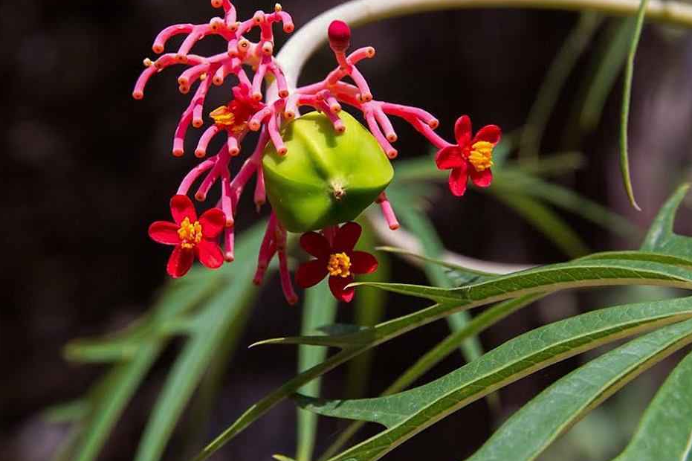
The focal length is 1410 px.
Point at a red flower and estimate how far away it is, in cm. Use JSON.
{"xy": [335, 259], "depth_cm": 31.3}
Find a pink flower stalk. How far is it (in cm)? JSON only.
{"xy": [270, 118], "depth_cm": 30.2}
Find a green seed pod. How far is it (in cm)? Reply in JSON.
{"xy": [323, 172], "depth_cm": 29.6}
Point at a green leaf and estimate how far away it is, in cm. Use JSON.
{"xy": [451, 306], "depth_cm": 32.2}
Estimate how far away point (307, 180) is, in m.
0.297
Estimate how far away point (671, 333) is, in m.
0.304
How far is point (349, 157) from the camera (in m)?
0.300
